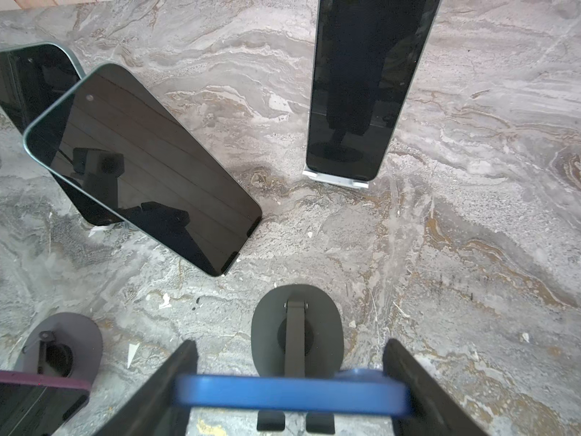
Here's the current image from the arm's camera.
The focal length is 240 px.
Input: From the camera, how far is pixel x=545, y=394? (Unit: inches) A rough figure will do.
Output: 8
Input: What distance is pixel x=133, y=228 from the camera at? (Unit: inches) A rough figure will do.
Output: 10
Input: distance from camera to pixel x=179, y=408? (Unit: inches) A rough figure will do.
Output: 3
Input: What is the distance between the camera and pixel x=190, y=204? (Unit: inches) A rough figure will do.
Output: 7
